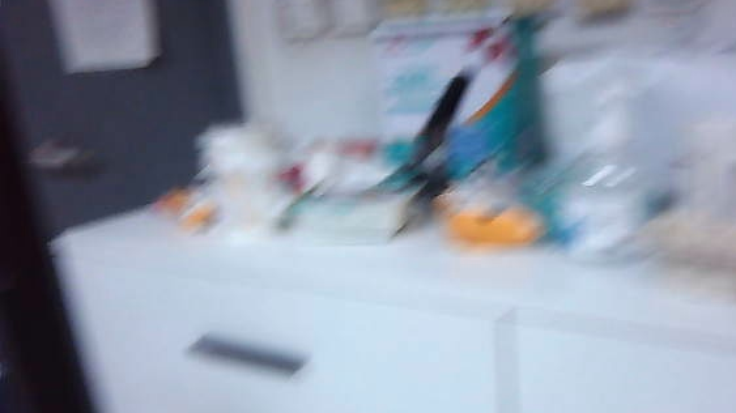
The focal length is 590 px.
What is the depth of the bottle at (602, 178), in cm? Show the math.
Actual size ≈ 15.3 cm
Endpoints: (602, 92), (602, 262)
Size in the image = 262 − 92 = 170 px
Depth = focal length × actual size ÷ size in the image = 590 × 15.3 ÷ 170 = 53.1 cm
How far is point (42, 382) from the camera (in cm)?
163.2
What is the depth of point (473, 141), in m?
0.954
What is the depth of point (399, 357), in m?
0.563
